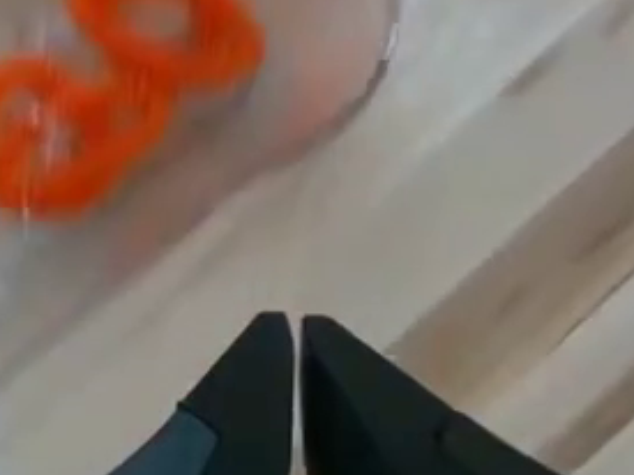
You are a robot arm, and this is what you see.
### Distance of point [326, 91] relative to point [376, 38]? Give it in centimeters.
I get 2.6 centimeters.

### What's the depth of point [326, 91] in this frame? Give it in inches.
I'd say 10.5 inches.

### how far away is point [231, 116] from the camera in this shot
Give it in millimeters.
It's 259 millimeters away.

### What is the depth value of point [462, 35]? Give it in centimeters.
27.3 centimeters from the camera.

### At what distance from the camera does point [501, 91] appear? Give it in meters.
About 0.279 meters from the camera.

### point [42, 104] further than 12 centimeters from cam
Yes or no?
yes

